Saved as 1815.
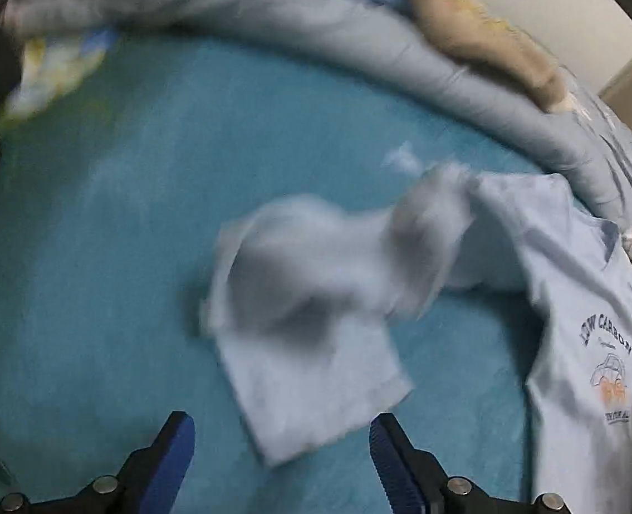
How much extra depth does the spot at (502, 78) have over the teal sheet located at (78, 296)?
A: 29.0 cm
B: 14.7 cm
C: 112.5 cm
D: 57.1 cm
B: 14.7 cm
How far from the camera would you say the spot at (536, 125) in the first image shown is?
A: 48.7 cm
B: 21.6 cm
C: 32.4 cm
C: 32.4 cm
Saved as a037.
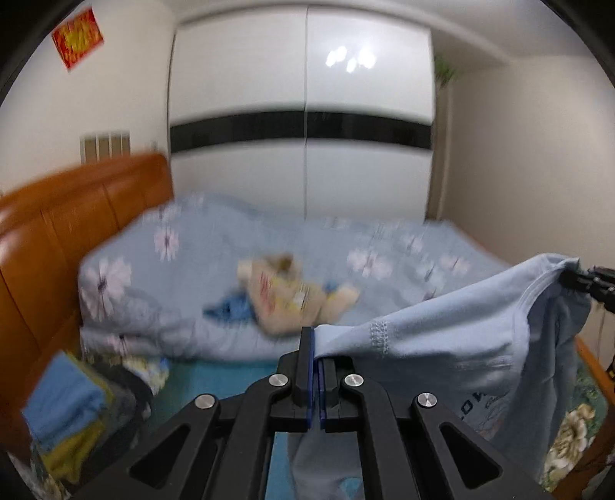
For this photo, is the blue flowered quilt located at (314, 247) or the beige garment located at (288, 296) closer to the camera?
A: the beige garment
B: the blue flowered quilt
A: the beige garment
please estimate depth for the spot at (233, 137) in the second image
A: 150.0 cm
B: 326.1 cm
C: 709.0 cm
A: 150.0 cm
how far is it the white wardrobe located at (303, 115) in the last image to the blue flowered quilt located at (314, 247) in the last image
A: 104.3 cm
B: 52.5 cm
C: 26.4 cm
A: 104.3 cm
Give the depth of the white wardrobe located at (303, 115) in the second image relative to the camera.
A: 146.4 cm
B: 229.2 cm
A: 146.4 cm
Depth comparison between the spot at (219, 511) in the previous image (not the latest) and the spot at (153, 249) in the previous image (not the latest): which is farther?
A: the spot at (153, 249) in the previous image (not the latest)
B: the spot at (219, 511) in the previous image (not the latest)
A: the spot at (153, 249) in the previous image (not the latest)
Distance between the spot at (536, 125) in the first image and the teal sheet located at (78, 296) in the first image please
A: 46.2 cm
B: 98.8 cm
A: 46.2 cm
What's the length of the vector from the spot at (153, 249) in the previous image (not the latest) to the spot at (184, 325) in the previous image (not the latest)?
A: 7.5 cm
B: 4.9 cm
B: 4.9 cm
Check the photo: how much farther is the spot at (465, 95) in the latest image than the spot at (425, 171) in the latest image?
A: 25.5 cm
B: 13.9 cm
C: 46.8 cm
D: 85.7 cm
A: 25.5 cm
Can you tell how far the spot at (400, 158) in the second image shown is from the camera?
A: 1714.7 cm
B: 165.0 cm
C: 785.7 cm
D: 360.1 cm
B: 165.0 cm
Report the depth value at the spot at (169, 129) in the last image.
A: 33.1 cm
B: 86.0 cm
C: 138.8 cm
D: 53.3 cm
C: 138.8 cm
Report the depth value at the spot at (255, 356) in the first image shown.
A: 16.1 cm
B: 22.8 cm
A: 16.1 cm
